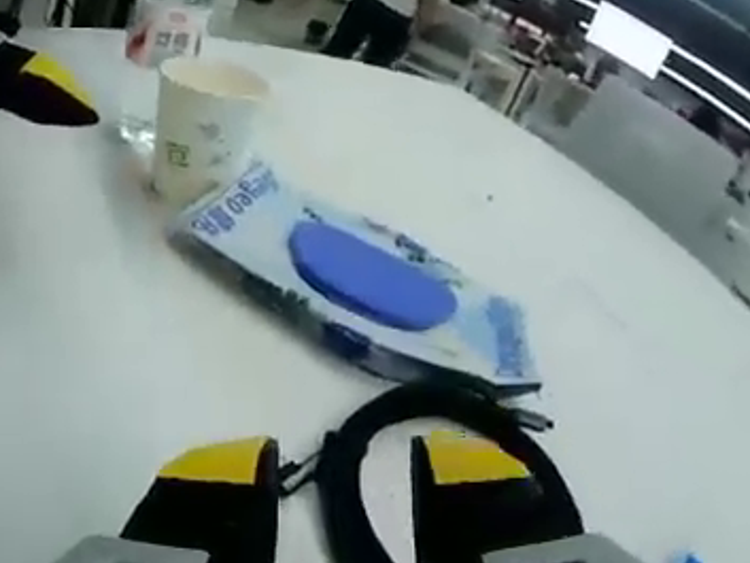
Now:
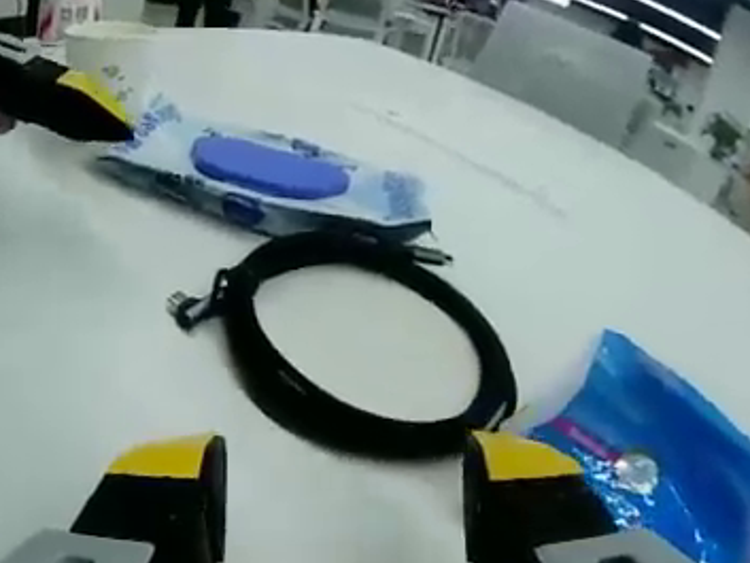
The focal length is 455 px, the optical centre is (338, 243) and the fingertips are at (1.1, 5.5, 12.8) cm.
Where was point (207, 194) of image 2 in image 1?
[308, 315]
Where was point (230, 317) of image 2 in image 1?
[331, 493]
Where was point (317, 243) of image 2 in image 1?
[424, 392]
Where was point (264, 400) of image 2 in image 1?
out of view
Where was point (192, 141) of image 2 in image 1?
[290, 226]
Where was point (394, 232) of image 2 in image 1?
[502, 391]
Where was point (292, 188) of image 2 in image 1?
[399, 316]
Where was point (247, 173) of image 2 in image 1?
[355, 290]
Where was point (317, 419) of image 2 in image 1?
out of view
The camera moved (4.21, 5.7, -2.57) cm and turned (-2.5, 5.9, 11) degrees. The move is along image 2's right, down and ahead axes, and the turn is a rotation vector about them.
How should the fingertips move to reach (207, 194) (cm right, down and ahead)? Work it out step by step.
Match in image 1: (308, 315)
Lens distortion: small
Without the rotation = (308, 315) rotated by (2.5, -5.9, -11) degrees = (274, 304)
Shift in y = 304 - 194 = 110 px
Pixels from centre = 304 - 243 = 61 px
Depth = (focal length * move down - pixels from centre * move ahead) / shift = (455 * 5.7 - 61 * (-2.57)) / 110 = (2593.5 - (-156.77)) / 110 = 2750.27 / 110 = 25.0 cm
Right of the camera ~ -7.4 cm
Down from the camera ~ -2.8 cm
Offset = (right, down, depth) - fingertips = (-7.4, -2.8, 25.0) - (1.1, 5.5, 12.8) = (-8.5, -8.3, 12.2) cm
Between the fingers? no
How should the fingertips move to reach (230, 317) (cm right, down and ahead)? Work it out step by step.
Match in image 1: (331, 493)
Lens distortion: too large to triangulate
Estimated depth ~ 18.0 cm
Right of the camera = (x - centre x) * depth / focal length = (230 - 338) * 18.0 / 455 = -4.3 cm
Down from the camera = (y - centre y) * depth / focal length = (317 - 243) * 18.0 / 455 = 2.9 cm
Offset = (right, down, depth) - fingertips = (-4.3, 2.9, 18.0) - (1.1, 5.5, 12.8) = (-5.4, -2.6, 5.2) cm
Between the fingers? no
